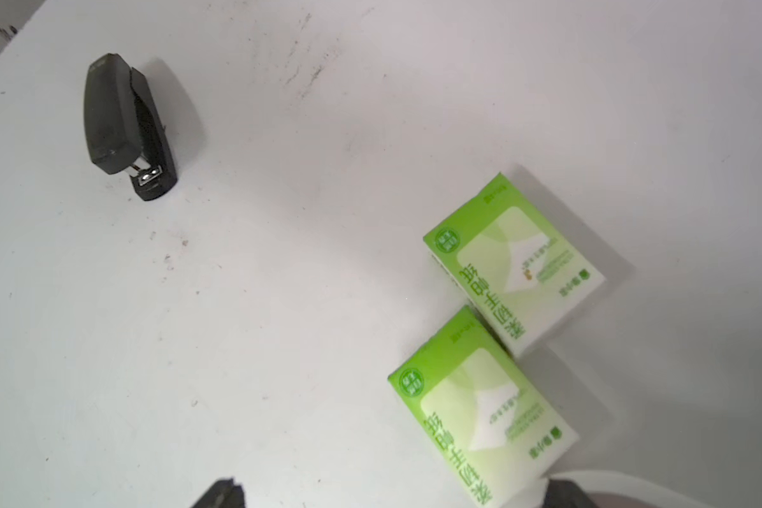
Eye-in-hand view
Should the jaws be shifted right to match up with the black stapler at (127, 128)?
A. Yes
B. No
B
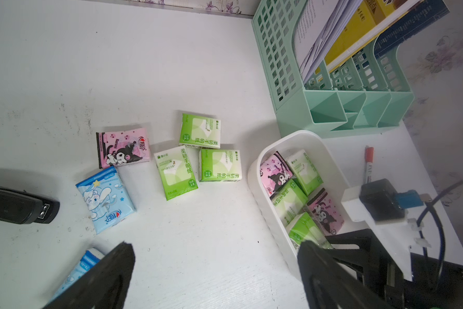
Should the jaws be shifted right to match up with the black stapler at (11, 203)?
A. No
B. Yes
A
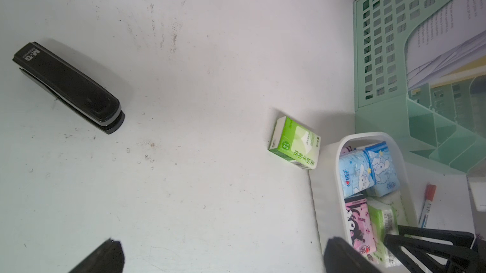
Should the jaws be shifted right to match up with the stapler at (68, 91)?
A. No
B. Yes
A
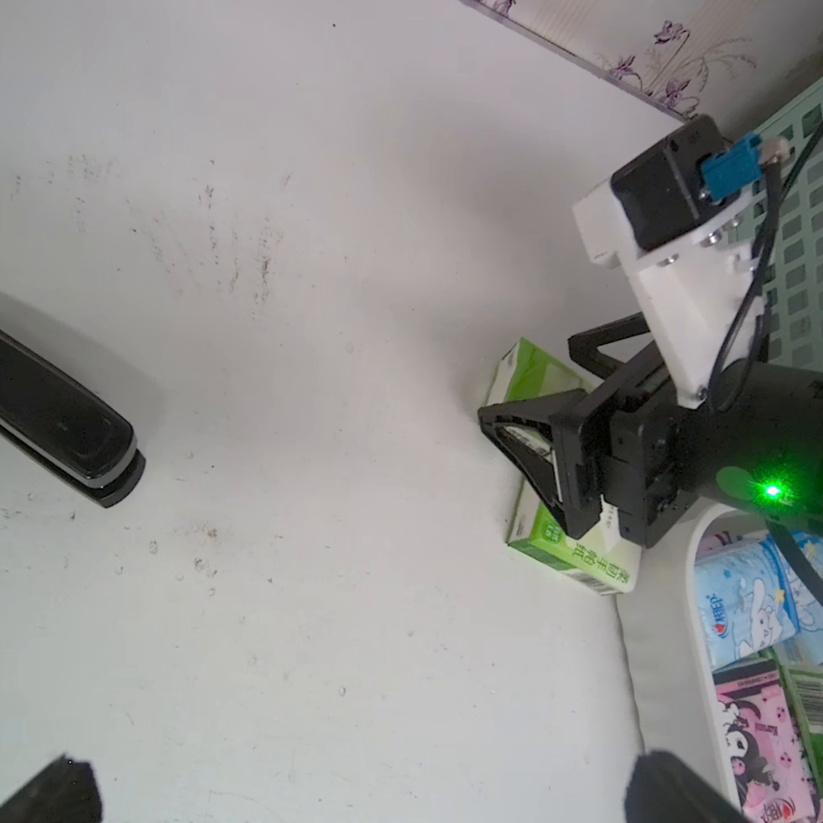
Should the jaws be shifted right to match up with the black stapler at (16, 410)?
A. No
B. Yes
A
